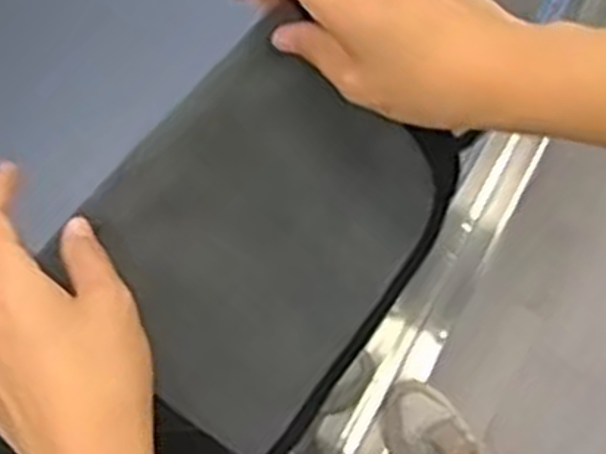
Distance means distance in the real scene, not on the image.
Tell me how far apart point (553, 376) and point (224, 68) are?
1084 mm

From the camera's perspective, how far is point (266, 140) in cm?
49.1

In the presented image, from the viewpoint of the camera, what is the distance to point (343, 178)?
512mm

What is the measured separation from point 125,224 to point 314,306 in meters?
0.100

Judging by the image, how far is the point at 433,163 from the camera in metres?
0.536

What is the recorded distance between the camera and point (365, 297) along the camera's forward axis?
0.516 meters

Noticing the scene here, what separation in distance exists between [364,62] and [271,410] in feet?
0.573

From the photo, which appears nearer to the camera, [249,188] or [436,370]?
[249,188]

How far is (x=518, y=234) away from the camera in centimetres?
141.6

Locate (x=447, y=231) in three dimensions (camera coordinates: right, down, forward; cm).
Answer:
(20.1, 0.6, 142.2)

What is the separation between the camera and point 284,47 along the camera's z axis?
1.553 feet

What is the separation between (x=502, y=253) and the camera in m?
1.425

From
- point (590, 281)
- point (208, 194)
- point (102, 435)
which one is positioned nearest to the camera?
point (102, 435)

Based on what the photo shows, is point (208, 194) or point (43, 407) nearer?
point (43, 407)

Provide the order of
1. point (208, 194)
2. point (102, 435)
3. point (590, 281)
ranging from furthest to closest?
point (590, 281)
point (208, 194)
point (102, 435)

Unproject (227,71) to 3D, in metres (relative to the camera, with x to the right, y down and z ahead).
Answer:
(-0.035, -0.072, 0.478)

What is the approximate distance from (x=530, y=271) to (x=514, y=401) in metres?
0.190

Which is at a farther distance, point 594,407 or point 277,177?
point 594,407

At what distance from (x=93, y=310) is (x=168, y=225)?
8.6 centimetres

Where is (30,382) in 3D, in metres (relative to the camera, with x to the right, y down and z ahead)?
(-0.103, 0.059, 0.396)

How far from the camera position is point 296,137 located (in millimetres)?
498

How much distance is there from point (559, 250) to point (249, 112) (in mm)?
1001

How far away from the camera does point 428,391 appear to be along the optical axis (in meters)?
1.372
